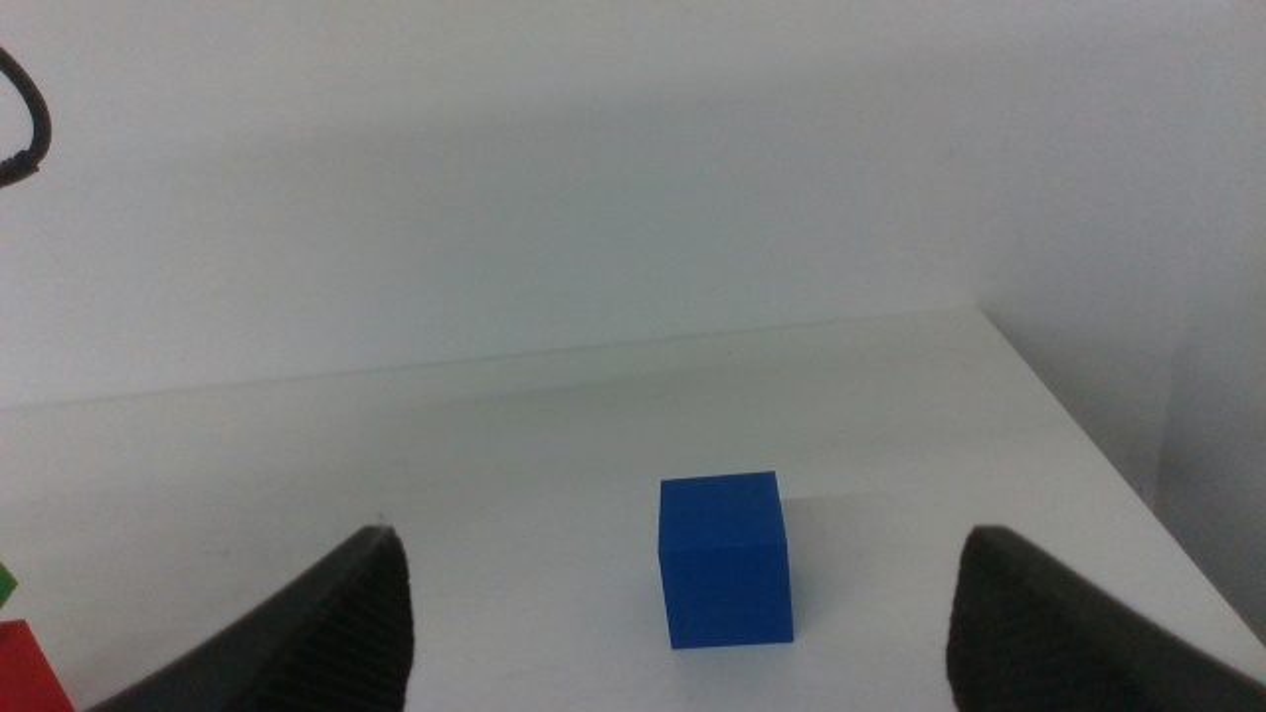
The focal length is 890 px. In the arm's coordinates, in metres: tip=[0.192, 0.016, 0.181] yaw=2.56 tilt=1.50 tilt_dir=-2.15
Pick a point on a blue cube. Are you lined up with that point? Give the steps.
Blue cube: at (723, 560)
Going straight down, the gripper lands: below the picture
Offset right in the picture ≈ 0.015 m
Offset up in the picture ≈ 0.185 m
Picture right, in the arm's axes = (cos(yaw), sin(yaw)) = (cos(2.56), sin(2.56)) = (-0.836, 0.549)
Picture up, in the arm's axes = (-sin(yaw), cos(yaw)) = (-0.549, -0.836)
Move = offset right × picture right + offset up × picture up = 0.015 × (-0.836, 0.549) + 0.185 × (-0.549, -0.836) = (-0.114, -0.146) m
Target = tip + move = (0.192, 0.016) + (-0.114, -0.146) = (0.078, -0.130) m
Distance to move = √((-0.114)² + (-0.146)²) = 0.185 m
Lined up (within 0.02 m)? 0.185 ≥ 0.02, so no
